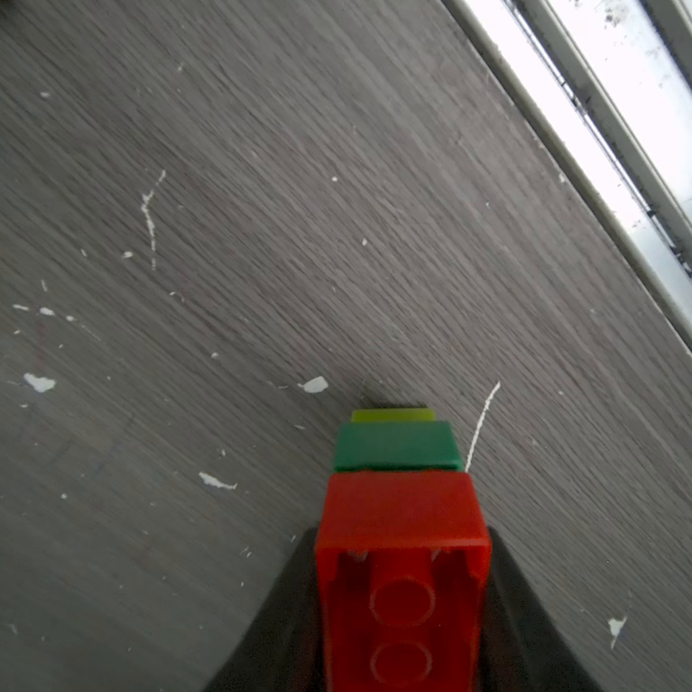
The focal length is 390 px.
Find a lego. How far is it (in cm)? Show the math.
Position in the image: (404, 541)
Edge pixels: (318, 580), (486, 580)
Apparent size = 486 − 318 = 168 px
True size ≈ 3.1 cm
Depth = focal length × true size / apparent size = 390 × 3.1 / 168 = 7.2 cm
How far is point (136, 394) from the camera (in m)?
0.15
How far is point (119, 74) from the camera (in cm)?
12.1
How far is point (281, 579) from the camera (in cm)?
7.2
